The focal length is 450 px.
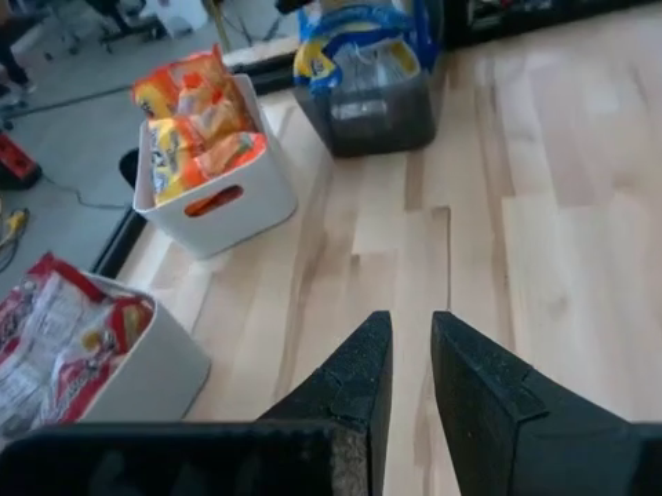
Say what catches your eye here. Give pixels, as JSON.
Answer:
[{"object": "dark clear tub", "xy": [367, 102]}]

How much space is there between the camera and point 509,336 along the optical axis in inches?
11.44

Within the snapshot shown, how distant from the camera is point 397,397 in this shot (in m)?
0.293

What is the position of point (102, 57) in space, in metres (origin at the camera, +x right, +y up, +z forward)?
(-1.979, 1.665, 4.065)

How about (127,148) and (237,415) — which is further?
(127,148)

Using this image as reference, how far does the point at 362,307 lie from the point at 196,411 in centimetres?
14.9

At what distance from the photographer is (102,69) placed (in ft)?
12.587

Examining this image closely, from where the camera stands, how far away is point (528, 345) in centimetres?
28.1

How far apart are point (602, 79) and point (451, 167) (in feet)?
0.588

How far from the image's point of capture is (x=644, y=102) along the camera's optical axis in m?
0.380

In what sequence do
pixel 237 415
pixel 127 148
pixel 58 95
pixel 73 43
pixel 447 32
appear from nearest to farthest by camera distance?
pixel 237 415 < pixel 447 32 < pixel 127 148 < pixel 58 95 < pixel 73 43

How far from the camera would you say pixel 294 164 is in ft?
1.682

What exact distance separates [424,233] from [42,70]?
5.156 metres

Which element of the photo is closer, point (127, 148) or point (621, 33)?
point (621, 33)

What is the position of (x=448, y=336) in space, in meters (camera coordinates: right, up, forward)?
(0.024, -0.018, 0.087)

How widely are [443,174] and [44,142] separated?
3603mm

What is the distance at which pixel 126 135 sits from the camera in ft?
9.497

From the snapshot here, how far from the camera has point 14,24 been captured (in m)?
4.283
